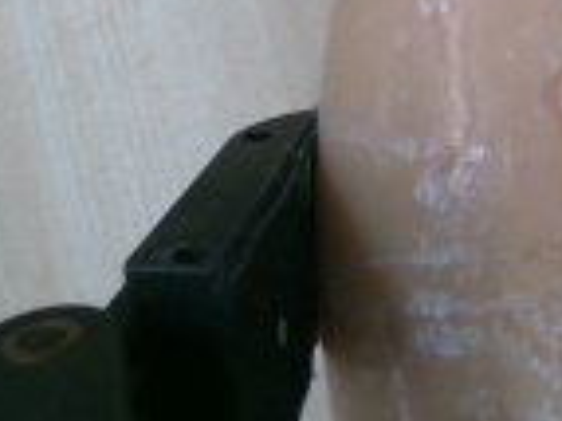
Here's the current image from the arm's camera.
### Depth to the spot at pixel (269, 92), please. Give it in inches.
around 6.9 inches

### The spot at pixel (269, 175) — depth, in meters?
around 0.081 meters

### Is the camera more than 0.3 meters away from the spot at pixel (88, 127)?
no

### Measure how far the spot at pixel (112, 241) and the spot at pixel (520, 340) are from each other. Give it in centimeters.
around 12.6 centimeters

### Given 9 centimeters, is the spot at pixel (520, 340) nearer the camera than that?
yes

